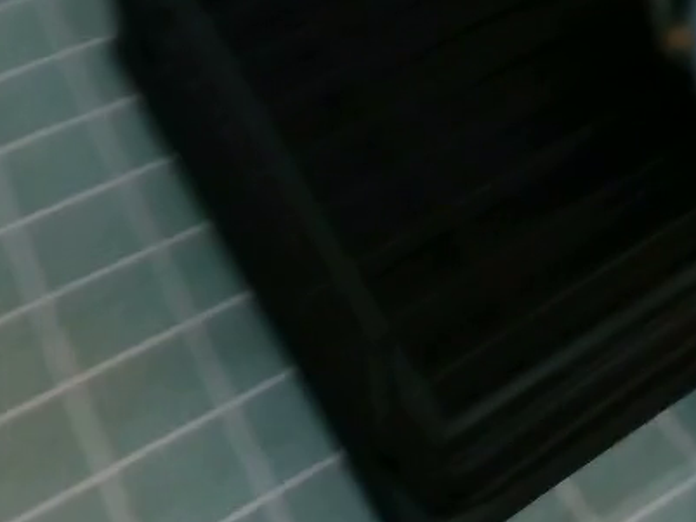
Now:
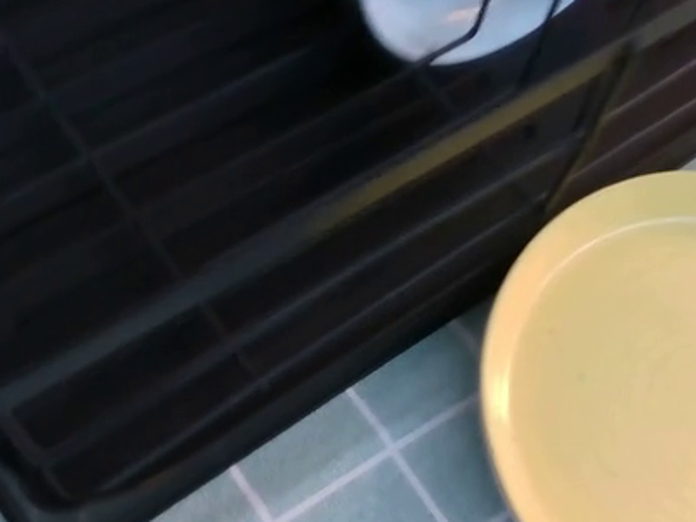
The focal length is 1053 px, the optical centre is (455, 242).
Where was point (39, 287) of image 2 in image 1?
[391, 323]
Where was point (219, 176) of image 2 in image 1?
[531, 223]
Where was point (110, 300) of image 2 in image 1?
[449, 336]
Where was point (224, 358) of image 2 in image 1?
[555, 390]
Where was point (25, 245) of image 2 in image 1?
[377, 287]
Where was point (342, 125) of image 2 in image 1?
[637, 173]
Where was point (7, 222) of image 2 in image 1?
[362, 267]
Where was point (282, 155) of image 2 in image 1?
[584, 202]
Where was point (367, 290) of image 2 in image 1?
[674, 329]
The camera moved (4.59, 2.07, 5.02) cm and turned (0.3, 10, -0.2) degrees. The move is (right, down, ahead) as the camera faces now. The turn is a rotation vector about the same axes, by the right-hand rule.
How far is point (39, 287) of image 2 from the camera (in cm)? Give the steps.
Same point in image 1: (391, 323)
Lens distortion: small
Without the rotation = (391, 323) rotated by (-0.3, -10, 0.2) degrees = (202, 330)
Shift in x = 202 - 39 = 163 px
Pixels from centre = 202 - 455 = -253 px
Depth = (focal length * move right - pixels from centre * move ahead) / shift = (1053 * 4.59 - (-253) * 5.02) / 163 = (4833.27 - (-1270.06)) / 163 = 6103.33 / 163 = 37.4 cm
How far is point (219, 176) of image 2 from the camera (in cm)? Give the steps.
Same point in image 1: (531, 223)
Lens distortion: small
Without the rotation = (531, 223) rotated by (-0.3, -10, 0.2) degrees = (347, 228)
Shift in x = 347 - 219 = 128 px
Pixels from centre = 347 - 455 = -108 px
Depth = (focal length * move right - pixels from centre * move ahead) / shift = (1053 * 4.59 - (-108) * 5.02) / 128 = (4833.27 - (-542.16)) / 128 = 5375.43 / 128 = 42.0 cm
